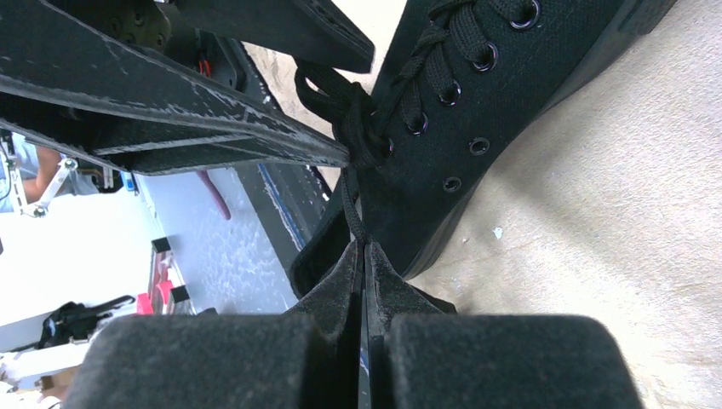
[request] How far should the hand move laterally to line up with the shoe located at (507, 54), in centimetres? Return JSON. Count left as positive.
[reply] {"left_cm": -4.5}
[request] How far from the camera would you say the shoe located at (507, 54) is, in centimetres? Return JSON.
[reply] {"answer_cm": 11.4}
